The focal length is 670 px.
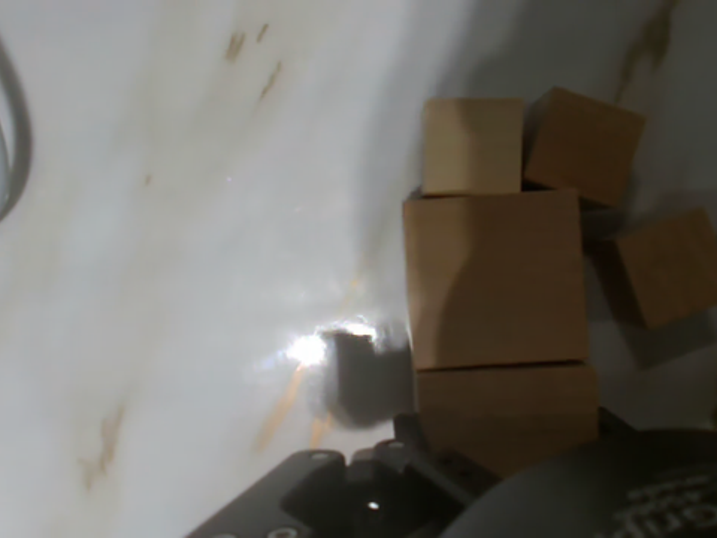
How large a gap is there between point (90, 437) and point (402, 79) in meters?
0.168

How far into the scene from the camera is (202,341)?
24.2cm

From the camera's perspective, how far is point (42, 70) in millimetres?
240

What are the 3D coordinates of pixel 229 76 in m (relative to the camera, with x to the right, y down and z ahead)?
(-0.045, -0.067, 0.238)

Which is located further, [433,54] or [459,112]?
[433,54]

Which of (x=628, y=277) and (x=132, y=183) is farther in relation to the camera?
(x=132, y=183)

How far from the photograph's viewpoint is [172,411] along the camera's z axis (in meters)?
0.243

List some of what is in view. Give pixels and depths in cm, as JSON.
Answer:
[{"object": "block", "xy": [472, 145], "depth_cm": 20.6}]

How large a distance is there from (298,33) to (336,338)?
10.7cm

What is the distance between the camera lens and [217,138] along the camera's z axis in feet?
0.784

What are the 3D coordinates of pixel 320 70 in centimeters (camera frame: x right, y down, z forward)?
(-1.3, -6.9, 23.7)

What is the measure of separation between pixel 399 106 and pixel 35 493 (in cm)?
18.9

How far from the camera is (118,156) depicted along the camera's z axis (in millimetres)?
240

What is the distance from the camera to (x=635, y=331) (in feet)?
0.771

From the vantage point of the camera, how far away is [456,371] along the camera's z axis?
191mm

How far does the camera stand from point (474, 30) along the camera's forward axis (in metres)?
0.234

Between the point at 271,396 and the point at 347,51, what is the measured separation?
12.4 centimetres
